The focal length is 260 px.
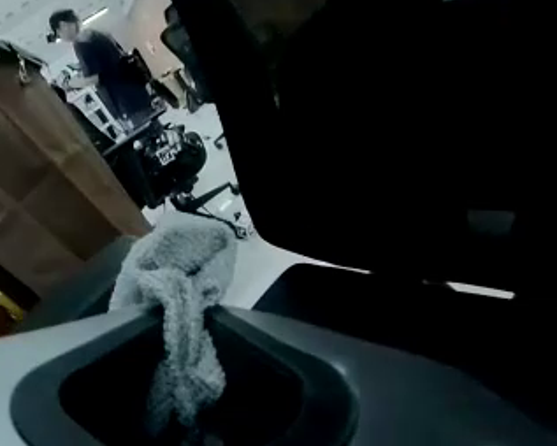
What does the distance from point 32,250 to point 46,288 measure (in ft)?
0.324

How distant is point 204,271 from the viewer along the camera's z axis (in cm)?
10.9

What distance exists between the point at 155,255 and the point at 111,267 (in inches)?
6.46

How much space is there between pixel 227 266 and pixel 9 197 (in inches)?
19.86

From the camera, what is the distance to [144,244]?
10.3cm

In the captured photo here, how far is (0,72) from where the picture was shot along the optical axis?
0.832 ft

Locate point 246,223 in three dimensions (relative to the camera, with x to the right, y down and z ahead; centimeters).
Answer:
(-15.1, 0.6, 131.0)

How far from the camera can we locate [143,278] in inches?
3.82

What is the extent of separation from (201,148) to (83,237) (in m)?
0.772

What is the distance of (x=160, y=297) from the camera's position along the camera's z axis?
3.74 inches

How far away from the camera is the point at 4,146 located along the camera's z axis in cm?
28.6

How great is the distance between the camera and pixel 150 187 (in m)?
1.021

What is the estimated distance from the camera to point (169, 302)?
0.312 feet

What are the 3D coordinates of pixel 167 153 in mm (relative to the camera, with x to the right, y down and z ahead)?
(-454, -286, 1012)

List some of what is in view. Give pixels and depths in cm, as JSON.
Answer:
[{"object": "crumpled grey cloth", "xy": [174, 294], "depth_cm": 9.8}]
